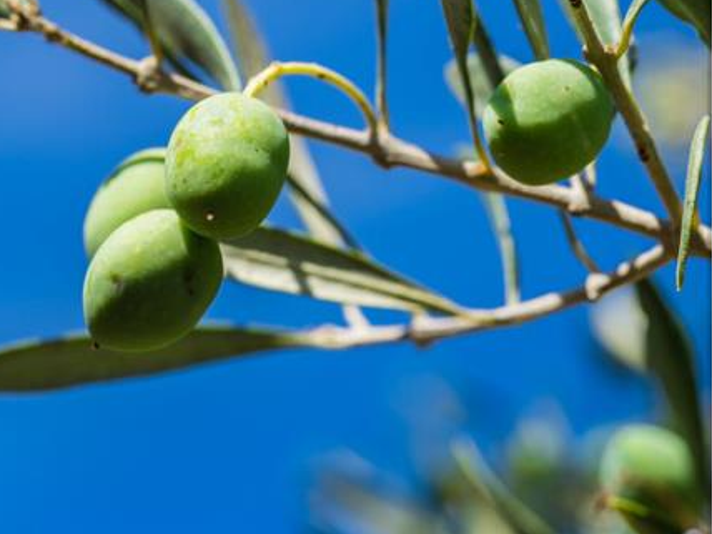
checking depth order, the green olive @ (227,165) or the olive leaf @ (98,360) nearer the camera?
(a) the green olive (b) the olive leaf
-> a
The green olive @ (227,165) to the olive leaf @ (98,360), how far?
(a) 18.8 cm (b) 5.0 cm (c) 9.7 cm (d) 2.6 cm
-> c
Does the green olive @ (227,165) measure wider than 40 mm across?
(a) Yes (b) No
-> b
